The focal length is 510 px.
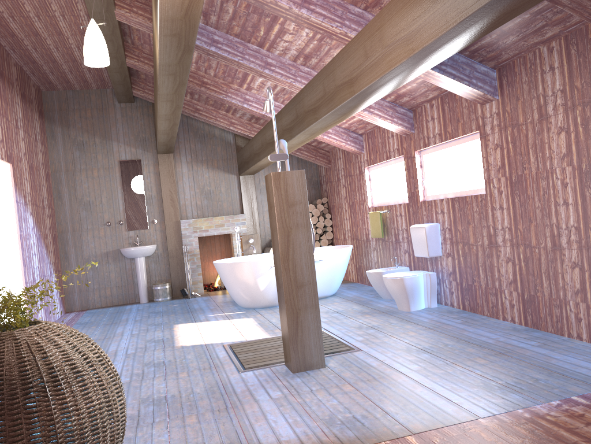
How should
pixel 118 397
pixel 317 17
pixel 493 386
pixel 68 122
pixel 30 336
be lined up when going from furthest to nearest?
pixel 68 122
pixel 317 17
pixel 493 386
pixel 118 397
pixel 30 336

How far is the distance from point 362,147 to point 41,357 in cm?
579

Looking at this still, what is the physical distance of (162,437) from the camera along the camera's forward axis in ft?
9.30

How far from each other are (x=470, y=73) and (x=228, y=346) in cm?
324

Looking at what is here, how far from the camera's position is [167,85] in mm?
4693

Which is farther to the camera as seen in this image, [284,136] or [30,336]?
[284,136]

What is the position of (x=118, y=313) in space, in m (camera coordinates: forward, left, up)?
(7.66, 2.65, -1.36)

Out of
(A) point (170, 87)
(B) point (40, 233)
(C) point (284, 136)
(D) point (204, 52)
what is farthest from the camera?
(B) point (40, 233)

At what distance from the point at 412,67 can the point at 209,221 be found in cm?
612

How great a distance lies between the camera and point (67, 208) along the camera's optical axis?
8.42m

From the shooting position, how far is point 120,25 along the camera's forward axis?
6.07 m

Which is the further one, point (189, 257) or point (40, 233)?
point (189, 257)

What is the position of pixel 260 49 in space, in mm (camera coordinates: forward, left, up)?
(5457, 372, 1837)

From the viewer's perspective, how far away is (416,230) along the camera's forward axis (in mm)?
5701

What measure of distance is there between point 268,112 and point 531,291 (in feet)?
8.62

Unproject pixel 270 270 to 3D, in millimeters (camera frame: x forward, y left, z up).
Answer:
(6529, 320, -622)

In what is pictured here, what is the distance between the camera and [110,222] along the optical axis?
8.58m

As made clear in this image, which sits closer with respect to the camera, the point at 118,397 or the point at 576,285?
the point at 118,397

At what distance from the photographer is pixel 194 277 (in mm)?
8728

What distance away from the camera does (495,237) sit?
15.2 feet

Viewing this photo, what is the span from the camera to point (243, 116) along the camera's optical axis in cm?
834

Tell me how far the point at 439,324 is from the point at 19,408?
3.66 m

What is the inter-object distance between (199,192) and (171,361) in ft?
16.0
